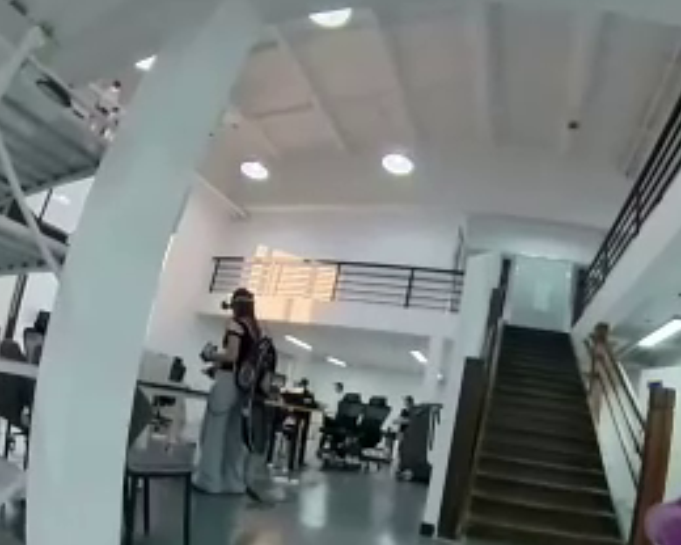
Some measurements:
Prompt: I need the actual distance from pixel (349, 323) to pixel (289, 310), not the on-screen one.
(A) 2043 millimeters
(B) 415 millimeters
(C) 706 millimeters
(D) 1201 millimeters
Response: D

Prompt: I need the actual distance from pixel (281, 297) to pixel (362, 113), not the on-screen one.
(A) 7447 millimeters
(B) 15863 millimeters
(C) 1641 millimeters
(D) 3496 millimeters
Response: D

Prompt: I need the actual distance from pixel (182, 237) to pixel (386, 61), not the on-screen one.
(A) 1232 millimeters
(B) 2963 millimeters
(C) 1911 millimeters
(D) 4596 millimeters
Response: D

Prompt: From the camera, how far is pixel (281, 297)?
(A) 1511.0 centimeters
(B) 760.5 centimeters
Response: B

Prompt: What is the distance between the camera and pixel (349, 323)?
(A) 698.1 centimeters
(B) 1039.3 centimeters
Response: A

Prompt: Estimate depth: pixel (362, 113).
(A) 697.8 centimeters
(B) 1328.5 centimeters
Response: A

